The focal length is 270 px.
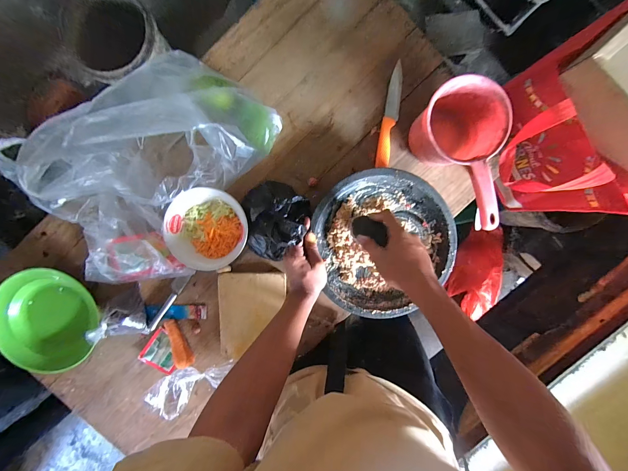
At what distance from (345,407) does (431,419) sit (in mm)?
222

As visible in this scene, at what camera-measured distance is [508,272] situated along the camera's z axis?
4.540 ft

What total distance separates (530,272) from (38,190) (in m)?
1.619

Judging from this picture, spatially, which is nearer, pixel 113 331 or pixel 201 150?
pixel 201 150

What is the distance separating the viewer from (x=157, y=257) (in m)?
0.525

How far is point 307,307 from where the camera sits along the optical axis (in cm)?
48.4

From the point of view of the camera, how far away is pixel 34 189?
0.370 m

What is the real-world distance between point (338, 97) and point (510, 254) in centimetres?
123.0

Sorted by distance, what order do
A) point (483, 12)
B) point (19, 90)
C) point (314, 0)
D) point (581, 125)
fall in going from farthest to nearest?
point (483, 12) > point (19, 90) > point (314, 0) > point (581, 125)

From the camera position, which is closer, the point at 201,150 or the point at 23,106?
the point at 201,150

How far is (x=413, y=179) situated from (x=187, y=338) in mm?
578

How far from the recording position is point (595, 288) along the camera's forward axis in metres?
0.746

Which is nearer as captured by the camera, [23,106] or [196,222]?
[196,222]

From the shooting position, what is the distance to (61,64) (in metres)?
1.100

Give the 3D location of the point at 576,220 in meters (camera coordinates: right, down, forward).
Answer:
(1.046, -0.061, 1.068)

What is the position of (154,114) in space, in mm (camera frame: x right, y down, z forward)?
(-234, -177, 394)

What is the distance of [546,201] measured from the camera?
59.7 centimetres

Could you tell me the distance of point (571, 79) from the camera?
1.395 feet

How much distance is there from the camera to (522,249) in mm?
1261

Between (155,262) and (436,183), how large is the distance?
0.599 meters

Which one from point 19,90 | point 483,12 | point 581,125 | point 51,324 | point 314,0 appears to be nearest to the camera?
point 581,125

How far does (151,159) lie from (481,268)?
1.427 m

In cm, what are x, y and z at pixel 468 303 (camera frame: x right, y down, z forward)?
(76.4, 33.9, 132.8)
